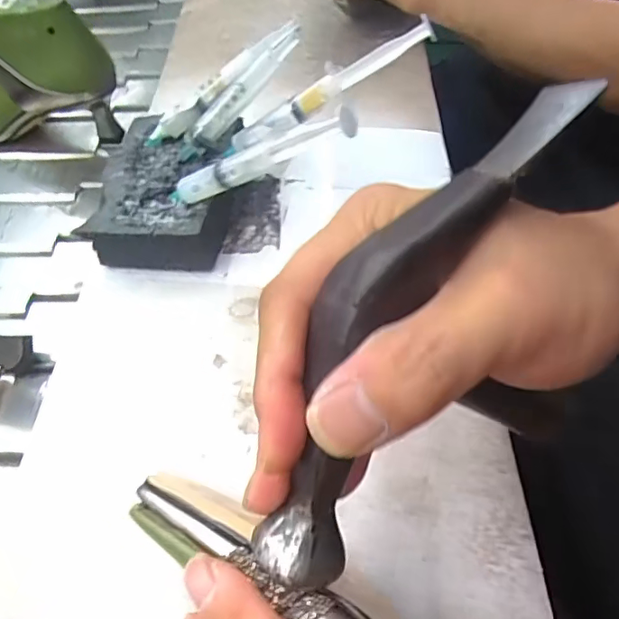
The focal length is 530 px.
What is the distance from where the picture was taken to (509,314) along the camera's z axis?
13.2 centimetres

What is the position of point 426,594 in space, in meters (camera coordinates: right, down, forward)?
(0.051, 0.123, 0.228)

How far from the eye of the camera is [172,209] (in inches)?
13.38

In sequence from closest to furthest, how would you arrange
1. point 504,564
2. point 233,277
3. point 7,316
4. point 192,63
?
1. point 504,564
2. point 233,277
3. point 7,316
4. point 192,63

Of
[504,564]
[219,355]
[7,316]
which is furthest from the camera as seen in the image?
[7,316]

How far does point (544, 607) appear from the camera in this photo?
22.6 centimetres

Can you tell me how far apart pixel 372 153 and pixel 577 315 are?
1.056 ft

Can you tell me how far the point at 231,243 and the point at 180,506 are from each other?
0.685 ft

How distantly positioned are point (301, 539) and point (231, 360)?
0.158m

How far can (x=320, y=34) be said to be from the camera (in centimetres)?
54.8

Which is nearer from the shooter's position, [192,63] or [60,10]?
[60,10]

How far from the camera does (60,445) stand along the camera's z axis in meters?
0.324

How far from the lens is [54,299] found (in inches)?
16.03

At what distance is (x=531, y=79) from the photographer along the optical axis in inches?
20.70

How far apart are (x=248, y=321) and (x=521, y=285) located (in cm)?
20.3

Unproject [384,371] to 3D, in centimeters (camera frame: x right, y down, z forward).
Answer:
(1.8, 1.5, 12.7)

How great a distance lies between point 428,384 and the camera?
0.407 feet

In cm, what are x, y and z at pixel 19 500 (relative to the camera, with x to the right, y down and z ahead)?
(-17.0, 11.2, 31.0)

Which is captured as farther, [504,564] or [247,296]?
[247,296]

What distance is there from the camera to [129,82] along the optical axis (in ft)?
1.969

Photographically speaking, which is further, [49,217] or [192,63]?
[192,63]

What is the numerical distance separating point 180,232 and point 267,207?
80 mm
